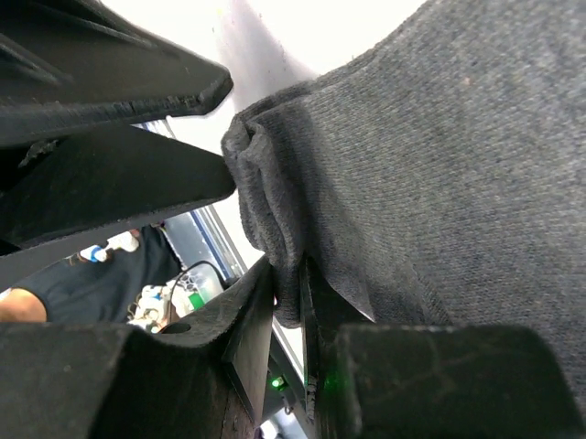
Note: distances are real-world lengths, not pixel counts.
How much is the distance from the point at x=124, y=34 to the point at x=504, y=271?
10.9 cm
Judging from the image, how far is the point at x=238, y=89 from the point at x=36, y=285?
115.4 cm
Estimate how far the point at x=197, y=81 lies from the point at x=403, y=112 in the physical scene.
5.1 cm
Range to the point at x=502, y=294?
7.9 cm
Estimate how far from the lens the point at x=197, y=81 is.
8.9 cm
Depth difference? the point at x=36, y=285 vs. the point at x=238, y=89.
86.1 cm
What's the z-distance of the point at x=504, y=271 from the camera?
7.6 cm
